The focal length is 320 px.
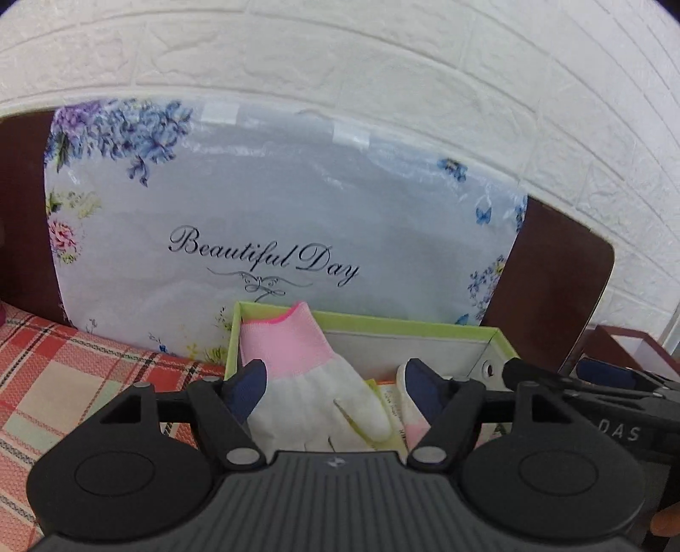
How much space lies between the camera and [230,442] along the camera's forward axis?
0.209 feet

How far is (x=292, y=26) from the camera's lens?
0.645ft

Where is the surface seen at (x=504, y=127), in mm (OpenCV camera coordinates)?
(167, -158, 250)

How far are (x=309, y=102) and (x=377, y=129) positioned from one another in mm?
63

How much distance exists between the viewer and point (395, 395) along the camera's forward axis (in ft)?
0.970

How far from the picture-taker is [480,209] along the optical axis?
0.265 metres

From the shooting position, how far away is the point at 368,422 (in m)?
0.231

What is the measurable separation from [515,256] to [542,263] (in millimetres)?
44

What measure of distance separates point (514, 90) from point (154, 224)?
0.365 meters

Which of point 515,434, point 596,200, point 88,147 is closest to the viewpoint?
point 515,434

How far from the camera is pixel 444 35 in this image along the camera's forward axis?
205mm

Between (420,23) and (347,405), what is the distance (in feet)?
1.099

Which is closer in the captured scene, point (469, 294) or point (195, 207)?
point (195, 207)

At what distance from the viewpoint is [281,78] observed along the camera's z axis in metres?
0.220

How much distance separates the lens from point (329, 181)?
0.244m

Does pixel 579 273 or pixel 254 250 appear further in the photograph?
pixel 579 273

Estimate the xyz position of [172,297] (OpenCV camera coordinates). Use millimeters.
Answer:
(-159, 10, 282)
